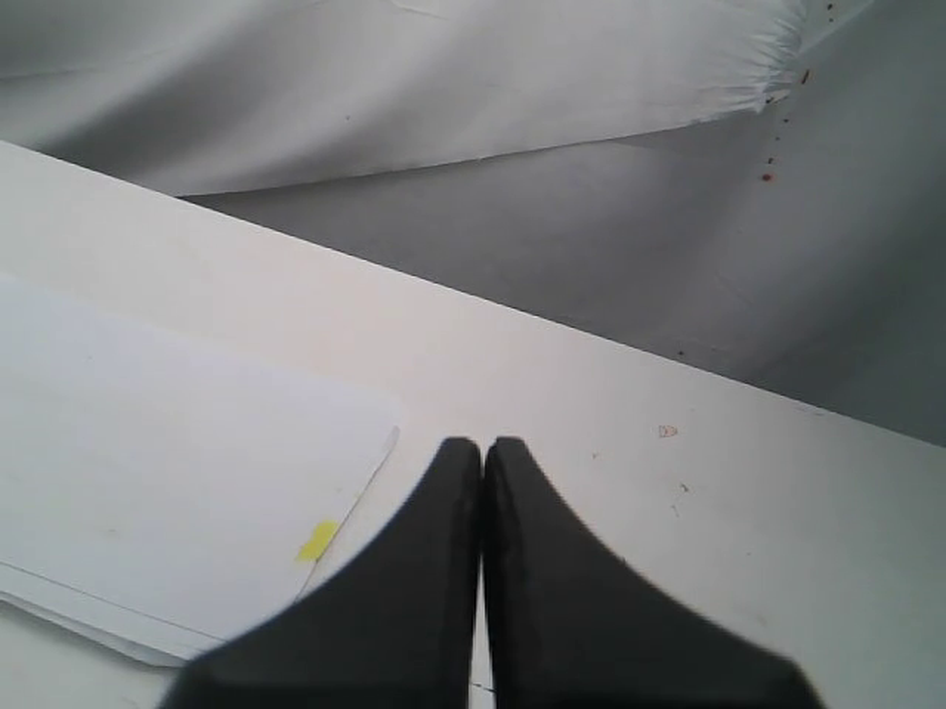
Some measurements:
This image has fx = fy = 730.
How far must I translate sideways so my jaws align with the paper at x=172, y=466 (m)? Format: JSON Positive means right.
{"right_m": -0.161}
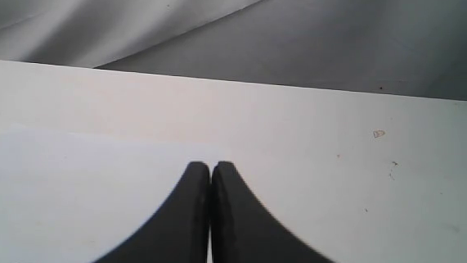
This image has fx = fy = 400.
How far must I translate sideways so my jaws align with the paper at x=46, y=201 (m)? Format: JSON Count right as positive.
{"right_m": -0.168}
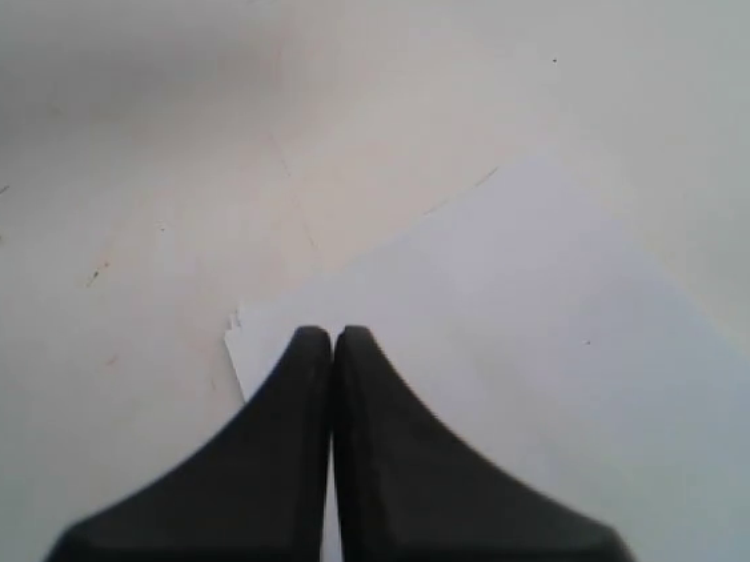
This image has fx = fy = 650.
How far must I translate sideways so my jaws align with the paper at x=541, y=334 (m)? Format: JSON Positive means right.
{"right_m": 0.112}
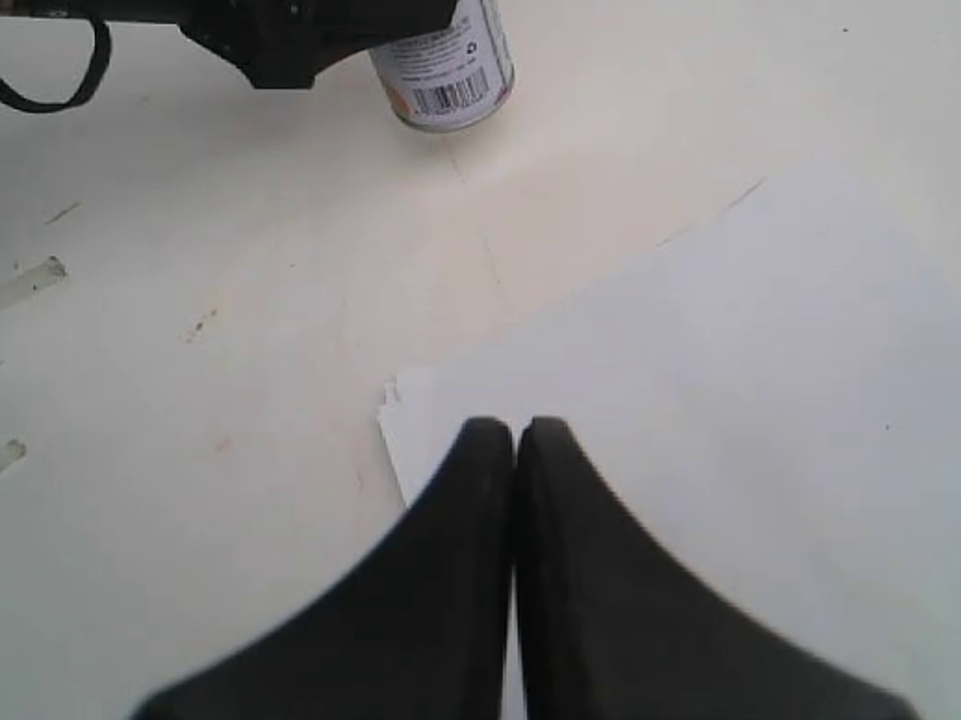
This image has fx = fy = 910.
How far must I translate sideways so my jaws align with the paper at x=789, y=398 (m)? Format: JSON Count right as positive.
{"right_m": 0.108}
